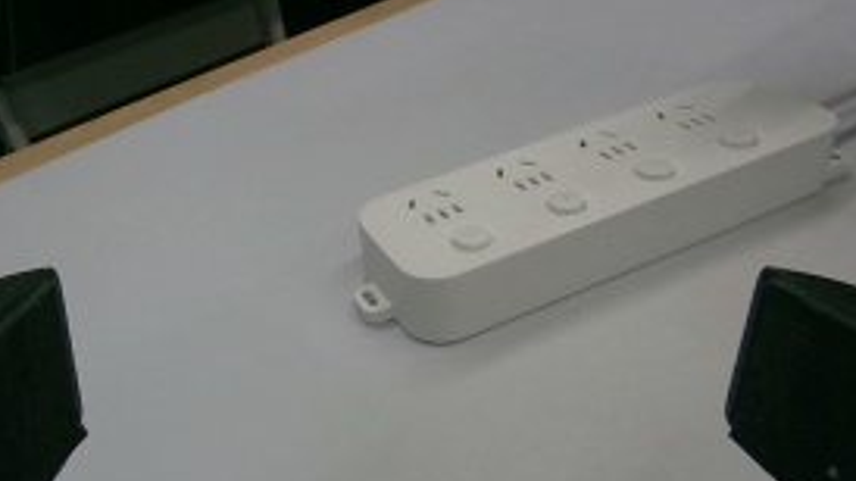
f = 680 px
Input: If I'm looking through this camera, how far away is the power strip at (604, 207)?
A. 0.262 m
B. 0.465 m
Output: A
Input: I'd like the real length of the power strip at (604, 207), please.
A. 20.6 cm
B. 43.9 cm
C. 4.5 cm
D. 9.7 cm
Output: A
